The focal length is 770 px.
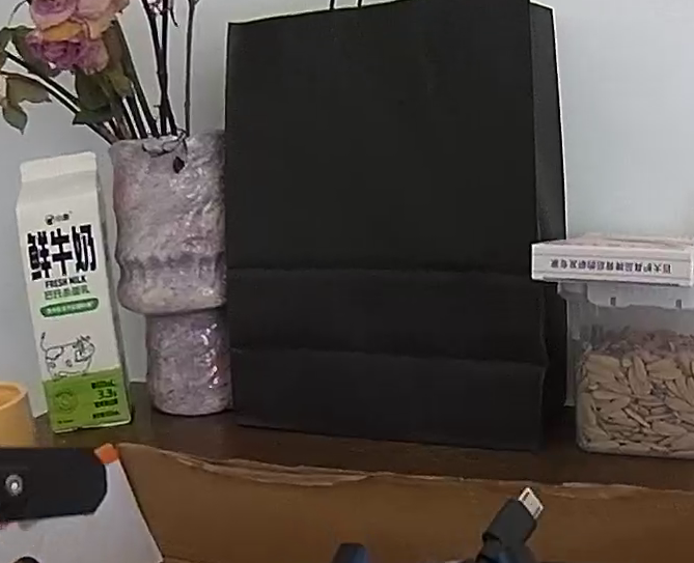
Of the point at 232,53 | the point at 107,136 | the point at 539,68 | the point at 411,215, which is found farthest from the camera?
the point at 107,136

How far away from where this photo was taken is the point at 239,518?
356mm

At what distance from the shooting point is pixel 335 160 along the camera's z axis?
56.0cm

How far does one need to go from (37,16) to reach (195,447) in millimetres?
350

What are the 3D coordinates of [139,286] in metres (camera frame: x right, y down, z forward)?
(-0.172, 0.002, 0.627)

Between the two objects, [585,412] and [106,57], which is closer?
[585,412]

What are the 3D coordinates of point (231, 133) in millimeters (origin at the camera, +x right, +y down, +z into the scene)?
(-90, -116, 592)

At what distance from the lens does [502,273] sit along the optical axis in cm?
51.1

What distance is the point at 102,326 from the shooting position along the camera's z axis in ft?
2.038

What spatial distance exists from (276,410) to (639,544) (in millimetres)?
365

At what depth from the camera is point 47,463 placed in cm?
14.4

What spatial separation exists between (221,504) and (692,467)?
0.306 metres

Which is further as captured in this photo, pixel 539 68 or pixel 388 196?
pixel 388 196

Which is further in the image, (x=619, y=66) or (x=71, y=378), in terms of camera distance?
(x=71, y=378)

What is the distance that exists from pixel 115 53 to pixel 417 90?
0.794ft

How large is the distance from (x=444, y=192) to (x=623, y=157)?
0.522 ft

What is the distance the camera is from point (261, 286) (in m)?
0.597

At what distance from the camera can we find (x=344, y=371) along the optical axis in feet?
1.878

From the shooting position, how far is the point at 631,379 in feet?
1.568

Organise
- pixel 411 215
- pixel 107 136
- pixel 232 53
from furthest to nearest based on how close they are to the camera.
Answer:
1. pixel 107 136
2. pixel 232 53
3. pixel 411 215

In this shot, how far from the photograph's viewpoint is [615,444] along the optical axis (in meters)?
0.490

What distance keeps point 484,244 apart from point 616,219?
0.137m

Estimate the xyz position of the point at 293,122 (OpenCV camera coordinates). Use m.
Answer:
(-0.041, -0.119, 0.571)
